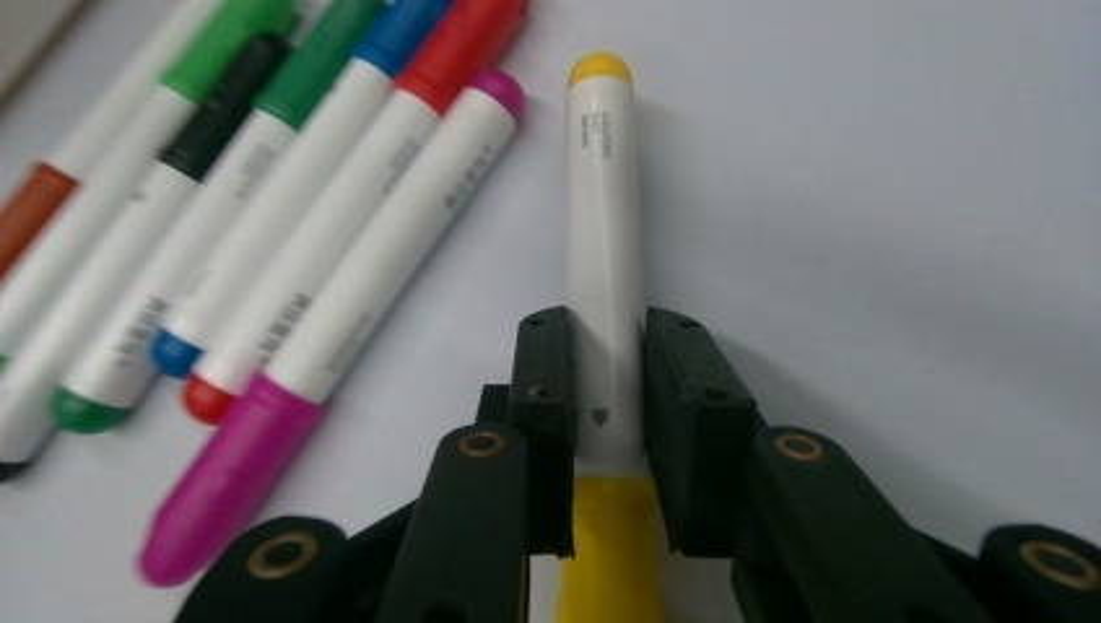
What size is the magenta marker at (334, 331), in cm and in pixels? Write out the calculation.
True span ≈ 13.3 cm
Edges: (156, 582), (512, 81)
Span in pixels = sqrt((512 - 156)^2 + (582 - 81)^2) = 615 px
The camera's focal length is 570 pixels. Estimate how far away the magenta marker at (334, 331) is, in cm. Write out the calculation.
Depth = focal length * true span / span in pixels = 570 * 13.3 / 615 = 12.3 cm
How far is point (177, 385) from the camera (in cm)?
13.9
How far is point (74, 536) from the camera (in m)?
0.132
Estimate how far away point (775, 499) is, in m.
0.061
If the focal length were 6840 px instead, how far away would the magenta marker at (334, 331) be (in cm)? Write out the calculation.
Depth = focal length * true span / span in pixels = 6840 * 13.3 / 615 = 147.9 cm
